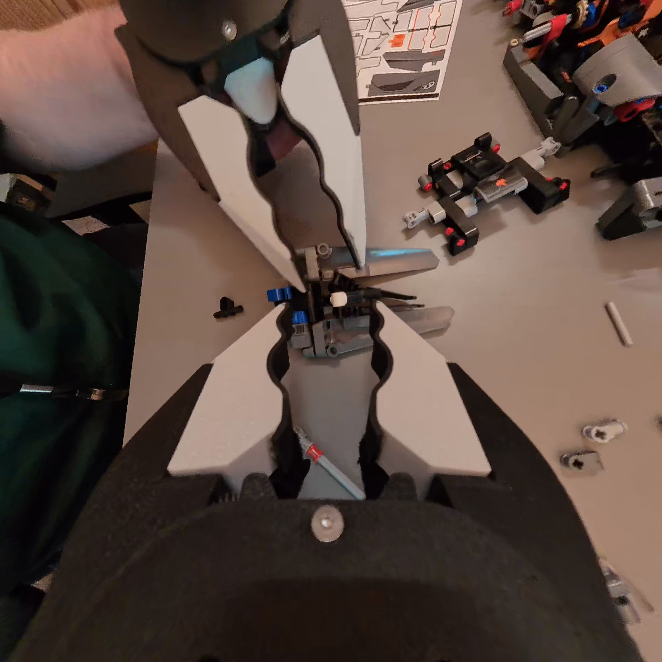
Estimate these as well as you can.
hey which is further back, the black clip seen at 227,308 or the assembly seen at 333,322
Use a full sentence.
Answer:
Of the black clip seen at 227,308 and the assembly seen at 333,322, the one sitting further away is the black clip.
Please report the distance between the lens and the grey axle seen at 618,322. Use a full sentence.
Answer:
The range from the camera to the grey axle seen at 618,322 is 0.149 metres.
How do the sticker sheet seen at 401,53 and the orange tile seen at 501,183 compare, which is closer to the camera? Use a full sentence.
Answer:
Of the sticker sheet seen at 401,53 and the orange tile seen at 501,183, the shallower in depth is the orange tile.
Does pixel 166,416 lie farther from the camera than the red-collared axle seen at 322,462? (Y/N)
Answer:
N
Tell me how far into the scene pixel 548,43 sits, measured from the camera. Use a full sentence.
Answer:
The estimated depth of pixel 548,43 from the camera is 0.189 metres.
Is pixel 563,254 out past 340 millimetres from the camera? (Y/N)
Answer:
N
